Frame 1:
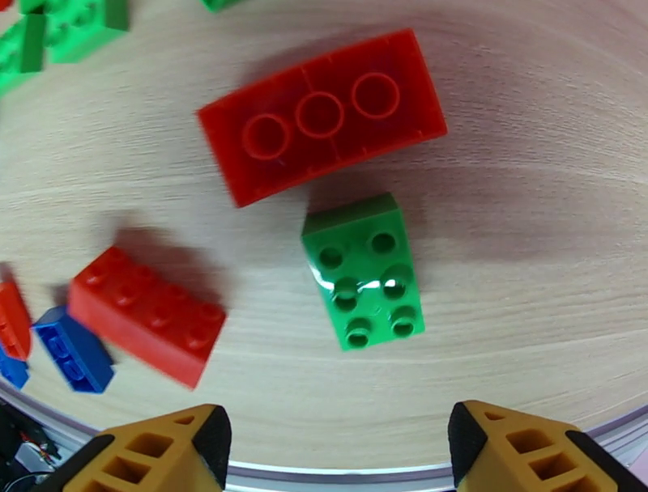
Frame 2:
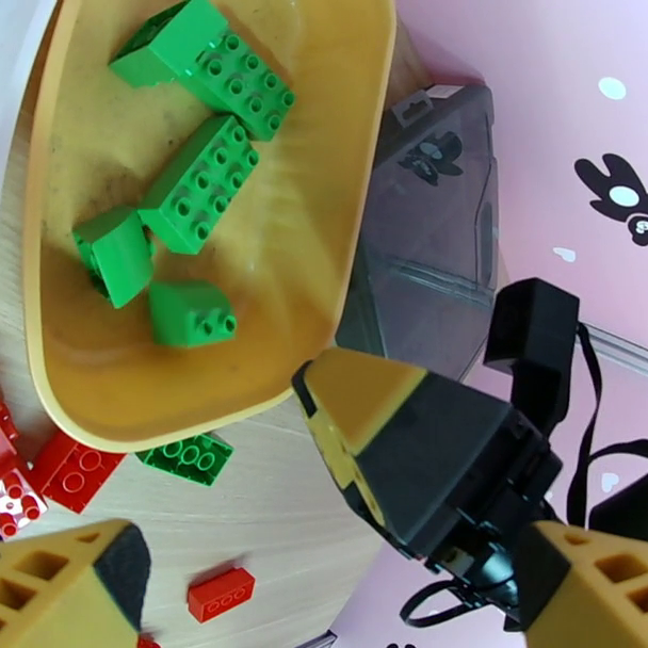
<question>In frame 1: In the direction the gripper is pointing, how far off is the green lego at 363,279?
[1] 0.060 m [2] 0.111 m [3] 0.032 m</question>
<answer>3</answer>
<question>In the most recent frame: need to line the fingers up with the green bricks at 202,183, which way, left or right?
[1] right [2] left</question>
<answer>2</answer>
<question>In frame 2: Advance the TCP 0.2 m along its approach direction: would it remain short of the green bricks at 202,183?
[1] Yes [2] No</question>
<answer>2</answer>
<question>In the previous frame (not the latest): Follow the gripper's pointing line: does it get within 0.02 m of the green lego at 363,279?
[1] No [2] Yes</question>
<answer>1</answer>
